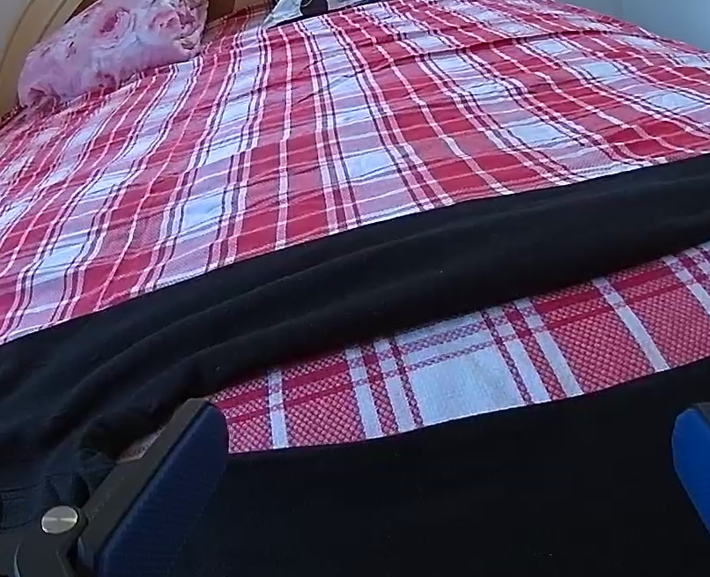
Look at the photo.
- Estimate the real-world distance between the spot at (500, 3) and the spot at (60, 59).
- About 110.9 cm.
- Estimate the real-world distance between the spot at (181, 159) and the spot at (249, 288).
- About 40.2 cm.
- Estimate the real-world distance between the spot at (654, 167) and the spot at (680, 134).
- About 13.2 cm.
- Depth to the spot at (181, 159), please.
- About 64.5 cm.
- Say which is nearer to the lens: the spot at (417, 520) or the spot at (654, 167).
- The spot at (417, 520).
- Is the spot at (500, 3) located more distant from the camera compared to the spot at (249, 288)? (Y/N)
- Y.
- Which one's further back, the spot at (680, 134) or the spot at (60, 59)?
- The spot at (60, 59).
